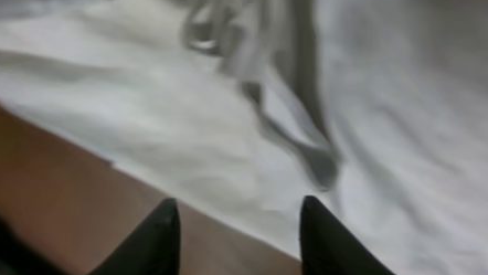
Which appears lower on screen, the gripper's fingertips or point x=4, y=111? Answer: the gripper's fingertips
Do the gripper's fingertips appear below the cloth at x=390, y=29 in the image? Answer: yes
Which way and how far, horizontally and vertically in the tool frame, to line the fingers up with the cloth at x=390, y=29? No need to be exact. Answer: right: 7 cm; up: 3 cm
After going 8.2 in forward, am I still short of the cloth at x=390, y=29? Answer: no
